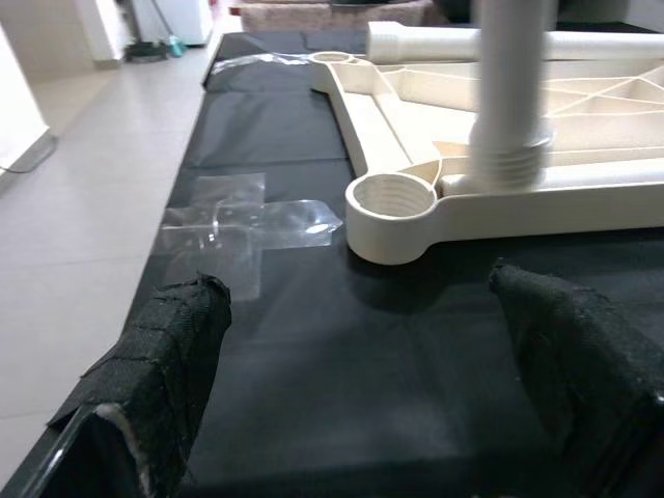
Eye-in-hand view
<question>Which is at less depth: the spot at x=374, y=275 or the spot at x=365, y=424?</question>
<answer>The spot at x=365, y=424 is in front.</answer>
<question>Compare the spot at x=620, y=352 with the round corner socket at x=388, y=202: which one is closer to the camera?</question>
<answer>The spot at x=620, y=352 is the nearer one.</answer>
<question>How far from the camera would you say the spot at x=283, y=372 is?</question>
<answer>Maybe 16.7 cm.</answer>
<question>What's farther from the viewpoint: the spot at x=196, y=211 or the spot at x=573, y=336?</question>
<answer>Farther: the spot at x=196, y=211</answer>
<question>If I'm looking through this camera, how far away is the spot at x=200, y=389?</question>
<answer>The spot at x=200, y=389 sits about 7.9 cm away.</answer>
